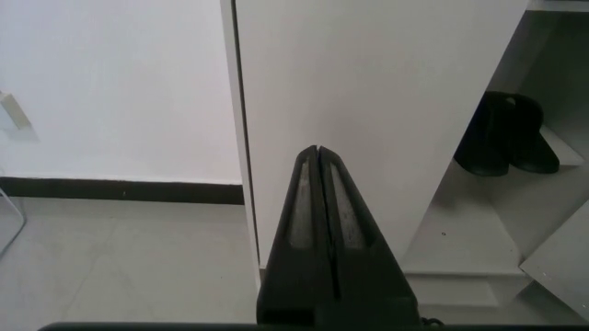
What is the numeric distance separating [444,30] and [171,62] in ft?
1.76

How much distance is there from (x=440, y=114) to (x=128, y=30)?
0.59 metres

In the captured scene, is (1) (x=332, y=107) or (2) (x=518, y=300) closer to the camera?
(1) (x=332, y=107)

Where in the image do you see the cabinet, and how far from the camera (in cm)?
(368, 110), 34.7 cm

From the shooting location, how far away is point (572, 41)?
1.772 ft

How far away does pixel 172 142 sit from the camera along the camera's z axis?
2.543 ft

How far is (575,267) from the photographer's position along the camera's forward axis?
51.3 centimetres

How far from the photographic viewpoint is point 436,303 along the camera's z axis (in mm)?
686

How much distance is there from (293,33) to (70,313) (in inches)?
30.87

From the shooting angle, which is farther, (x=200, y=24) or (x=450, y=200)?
(x=450, y=200)

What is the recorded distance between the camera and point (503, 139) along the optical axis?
1.670 feet

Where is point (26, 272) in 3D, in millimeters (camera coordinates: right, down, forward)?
(-663, 258, 752)

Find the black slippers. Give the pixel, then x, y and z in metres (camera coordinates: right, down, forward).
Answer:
(506,133), at (0.373, -0.062, 0.518)

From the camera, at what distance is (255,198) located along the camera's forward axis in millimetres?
444

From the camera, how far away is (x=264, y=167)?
1.332ft

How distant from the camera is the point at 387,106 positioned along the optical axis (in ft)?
1.12

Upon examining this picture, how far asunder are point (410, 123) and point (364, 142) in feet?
0.19

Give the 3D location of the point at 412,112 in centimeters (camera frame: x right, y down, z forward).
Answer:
(14.0, -6.6, 34.8)

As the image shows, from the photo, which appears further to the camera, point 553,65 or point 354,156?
point 553,65
